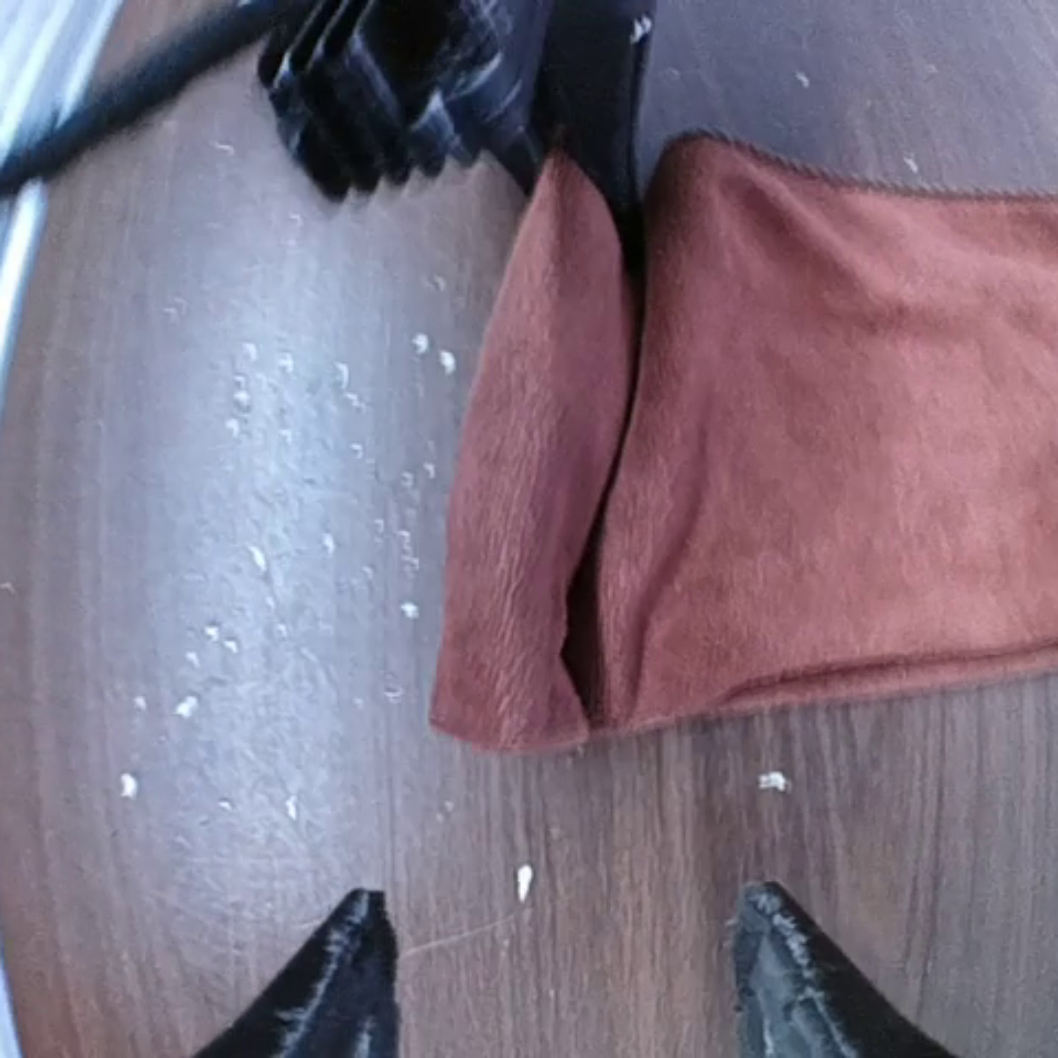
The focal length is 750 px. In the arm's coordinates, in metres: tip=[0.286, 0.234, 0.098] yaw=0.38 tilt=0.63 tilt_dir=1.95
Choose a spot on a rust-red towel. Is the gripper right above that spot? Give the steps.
Rust-red towel: at (887, 441)
Going straight down, the gripper lands at: (563, 817)
Gap right in the picture ≈ 0.086 m
Gap up in the picture ≈ 0.093 m
Picture right, in the arm's axes = (cos(yaw), sin(yaw)) = (cos(0.38), sin(0.38)) = (0.929, 0.371)
Picture up, in the arm's axes = (-sin(yaw), cos(yaw)) = (-0.371, 0.929)
Move = gap right × picture right + gap up × picture up = 0.086 × (0.929, 0.371) + 0.093 × (-0.371, 0.929) = (0.045, 0.118) m
Goal = tip + move = (0.286, 0.234) + (0.045, 0.118) = (0.331, 0.352) m
Distance to move = √(0.045² + 0.118²) = 0.126 m
Lined up (within 0.02 m)? 0.126 ≥ 0.02, so no
